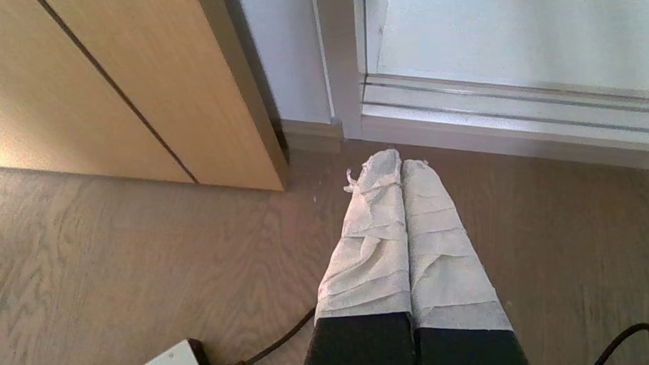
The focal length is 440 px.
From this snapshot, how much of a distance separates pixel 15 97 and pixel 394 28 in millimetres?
601

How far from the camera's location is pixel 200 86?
0.48m

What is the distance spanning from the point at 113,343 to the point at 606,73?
36.28 inches

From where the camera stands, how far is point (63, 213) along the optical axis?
0.78m

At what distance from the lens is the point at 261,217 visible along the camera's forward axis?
753 millimetres

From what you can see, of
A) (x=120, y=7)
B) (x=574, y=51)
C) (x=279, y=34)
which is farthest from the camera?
(x=574, y=51)

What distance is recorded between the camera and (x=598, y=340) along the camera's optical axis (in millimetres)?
629

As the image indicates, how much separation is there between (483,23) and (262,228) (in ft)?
1.81

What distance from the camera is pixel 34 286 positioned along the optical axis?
72.7cm

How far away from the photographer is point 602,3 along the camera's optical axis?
805 mm

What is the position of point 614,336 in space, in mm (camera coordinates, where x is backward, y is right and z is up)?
(-629, 435, -232)

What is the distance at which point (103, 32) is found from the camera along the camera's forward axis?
0.42 metres

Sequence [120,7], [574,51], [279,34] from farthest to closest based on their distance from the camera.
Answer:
[574,51], [279,34], [120,7]

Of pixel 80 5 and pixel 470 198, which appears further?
pixel 470 198

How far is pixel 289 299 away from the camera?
691mm

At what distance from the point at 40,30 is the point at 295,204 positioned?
0.43 m

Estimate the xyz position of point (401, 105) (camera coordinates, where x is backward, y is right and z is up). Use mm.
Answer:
(-760, 134, 133)

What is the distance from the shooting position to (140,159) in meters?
0.69

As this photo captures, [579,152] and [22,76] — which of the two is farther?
[579,152]

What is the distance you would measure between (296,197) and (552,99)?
473 millimetres

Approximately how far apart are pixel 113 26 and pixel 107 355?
19.52 inches

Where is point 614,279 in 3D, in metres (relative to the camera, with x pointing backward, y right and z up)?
(-0.664, 0.457, -0.153)

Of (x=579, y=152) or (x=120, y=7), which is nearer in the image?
(x=120, y=7)
